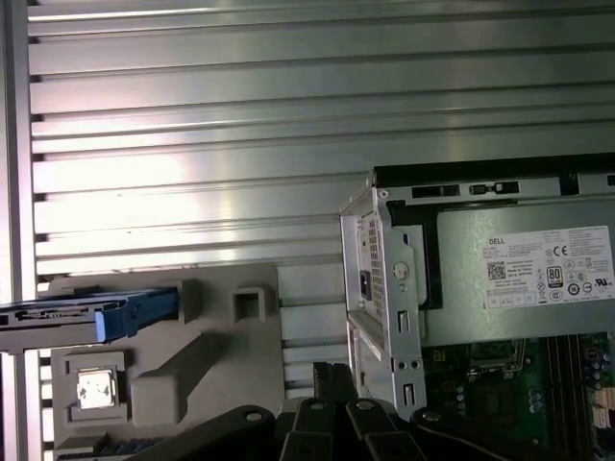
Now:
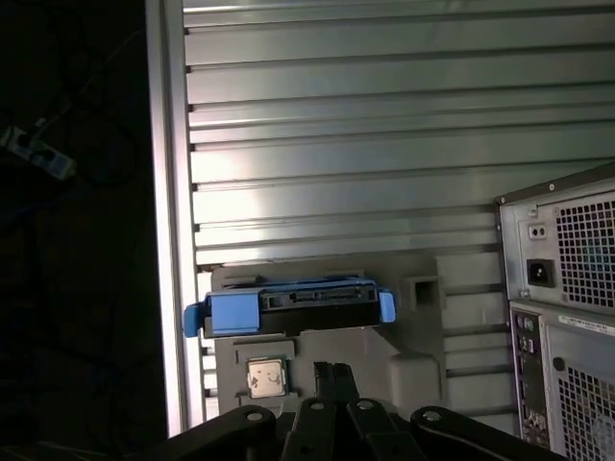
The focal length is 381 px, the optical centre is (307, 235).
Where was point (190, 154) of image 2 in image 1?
[33, 164]
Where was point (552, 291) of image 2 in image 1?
[371, 304]
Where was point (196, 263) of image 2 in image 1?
[37, 273]
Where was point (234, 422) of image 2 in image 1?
on the gripper
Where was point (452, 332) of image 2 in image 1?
[293, 344]
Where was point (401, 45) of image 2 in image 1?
[248, 53]
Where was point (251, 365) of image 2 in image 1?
[81, 376]
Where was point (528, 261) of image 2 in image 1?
[360, 272]
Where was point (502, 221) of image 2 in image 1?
[343, 231]
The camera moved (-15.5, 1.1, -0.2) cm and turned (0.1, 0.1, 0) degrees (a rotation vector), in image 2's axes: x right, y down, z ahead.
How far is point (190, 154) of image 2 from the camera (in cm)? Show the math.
Same point in image 1: (33, 164)
Lens distortion: small
Without the rotation = (33, 164) rotated by (-0.1, -0.1, 0) degrees = (32, 165)
Disparity in x = 32 - 190 = -158 px
Pixels from centre = 32 - 307 = -275 px
Depth = (focal length * move right - pixels from centre * move ahead) / disparity = (381 * (-15.5) - (-275) * (-0.2)) / (-158) = (-5905.5 - 55) / (-158) = -5960.5 / (-158) = 37.7 cm
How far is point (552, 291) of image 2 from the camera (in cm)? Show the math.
Same point in image 1: (371, 304)
Lens distortion: small
Without the rotation = (371, 304) rotated by (-0.1, -0.1, 0) degrees = (370, 305)
Disparity in x = 370 - 552 = -182 px
Pixels from centre = 370 - 307 = 63 px
Depth = (focal length * move right - pixels from centre * move ahead) / disparity = (381 * (-15.5) - 63 * (-0.2)) / (-182) = (-5905.5 - (-12.6)) / (-182) = -5892.9 / (-182) = 32.4 cm
